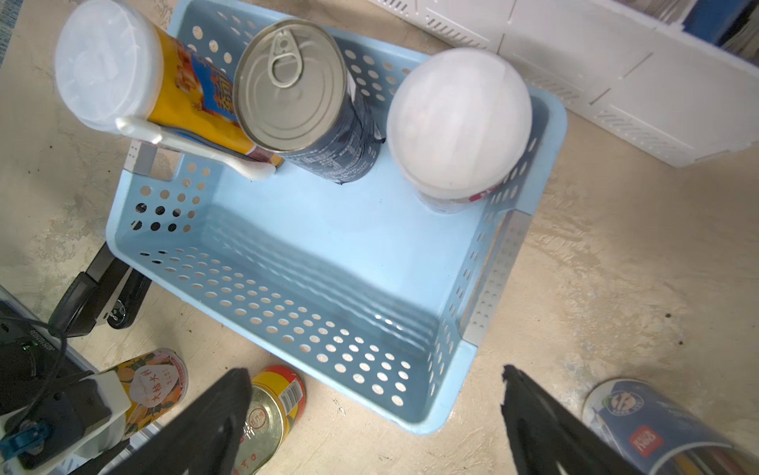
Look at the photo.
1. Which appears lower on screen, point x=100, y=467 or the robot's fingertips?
point x=100, y=467
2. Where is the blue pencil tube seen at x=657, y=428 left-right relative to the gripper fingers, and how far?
right by 17.9 centimeters
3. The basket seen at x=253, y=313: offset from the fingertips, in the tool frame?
left by 10.1 centimeters / down by 6.3 centimeters / forward by 10.5 centimeters
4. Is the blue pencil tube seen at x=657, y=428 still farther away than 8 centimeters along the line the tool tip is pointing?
nope
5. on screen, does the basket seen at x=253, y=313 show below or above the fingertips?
above
